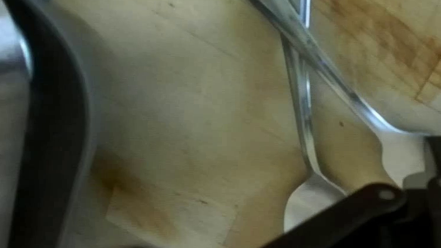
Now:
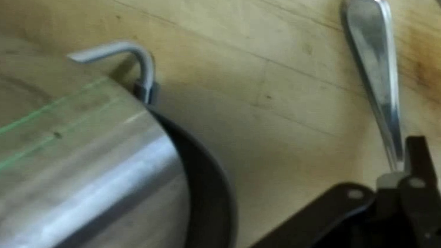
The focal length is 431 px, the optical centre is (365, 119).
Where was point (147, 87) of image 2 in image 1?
out of view
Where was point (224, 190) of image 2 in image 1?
[79, 85]
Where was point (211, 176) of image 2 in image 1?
[65, 66]
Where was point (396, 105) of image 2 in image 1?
[307, 33]
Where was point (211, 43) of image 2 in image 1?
out of view
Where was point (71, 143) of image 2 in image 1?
out of view
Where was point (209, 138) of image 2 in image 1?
[107, 44]
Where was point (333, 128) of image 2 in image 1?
[238, 51]
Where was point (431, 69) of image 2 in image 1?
out of view
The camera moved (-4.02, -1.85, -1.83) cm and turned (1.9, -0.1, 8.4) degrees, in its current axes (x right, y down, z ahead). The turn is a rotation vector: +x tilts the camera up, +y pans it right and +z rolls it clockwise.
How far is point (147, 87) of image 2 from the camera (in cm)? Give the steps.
Match in image 1: out of view, so can't triangulate
Depth by eye ~ 19.4 cm
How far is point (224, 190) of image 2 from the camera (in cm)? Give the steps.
Match in image 1: (79, 85)
Lens distortion: small
With the camera's turn undone = (79, 85) rotated by (-1.9, 0.1, -8.4) degrees = (79, 141)
Shift in x = 79 - 224 = -145 px
Pixels from centre = 79 - 365 = -286 px
Depth = (focal length * move right - pixels from centre * move ahead) / shift = (431 * (-4.02) - (-286) * (-1.83)) / (-145) = (-1732.62 - 523.38) / (-145) = -2256 / (-145) = 15.6 cm
